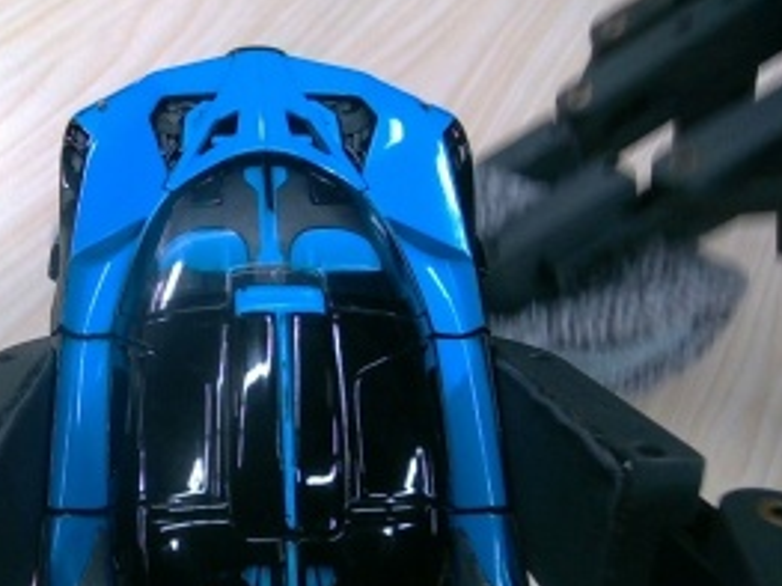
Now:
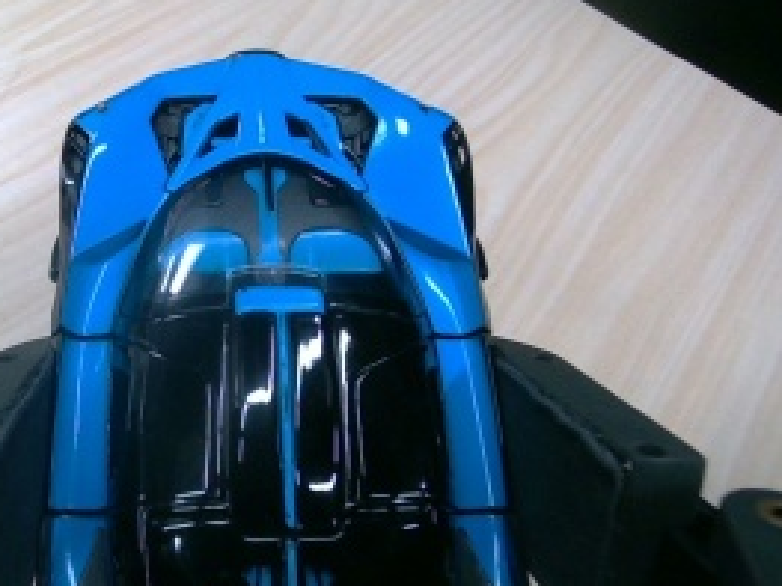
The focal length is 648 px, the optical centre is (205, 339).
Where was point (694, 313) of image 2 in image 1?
hidden
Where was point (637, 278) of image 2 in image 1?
hidden
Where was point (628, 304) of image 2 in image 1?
hidden
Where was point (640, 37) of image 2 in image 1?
out of view
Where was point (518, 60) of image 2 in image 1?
out of view
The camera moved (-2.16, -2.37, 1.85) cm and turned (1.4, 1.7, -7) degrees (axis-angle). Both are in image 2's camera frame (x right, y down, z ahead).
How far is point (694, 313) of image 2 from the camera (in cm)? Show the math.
Same point in image 1: hidden, so can't triangulate
Estimated depth ~ 26.3 cm
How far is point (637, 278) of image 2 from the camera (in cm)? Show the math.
Same point in image 1: hidden, so can't triangulate
Estimated depth ~ 26.8 cm
